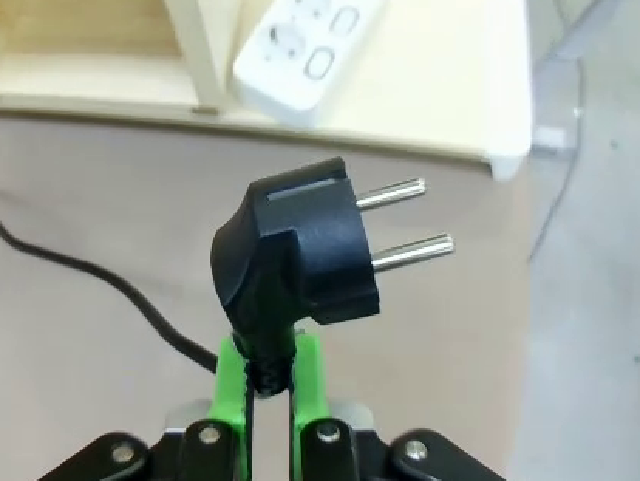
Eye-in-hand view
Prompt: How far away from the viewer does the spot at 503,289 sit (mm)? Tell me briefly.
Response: Looks like 463 millimeters.

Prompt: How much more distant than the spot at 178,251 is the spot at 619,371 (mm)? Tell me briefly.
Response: About 908 millimeters.

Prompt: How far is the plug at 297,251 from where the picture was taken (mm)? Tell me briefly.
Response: 114 millimeters, roughly.

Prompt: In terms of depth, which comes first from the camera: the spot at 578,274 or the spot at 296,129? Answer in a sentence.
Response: The spot at 296,129 sits closer.

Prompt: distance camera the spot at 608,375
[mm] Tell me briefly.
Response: Somewhere near 1353 millimeters.

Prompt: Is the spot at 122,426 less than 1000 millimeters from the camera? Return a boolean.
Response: true

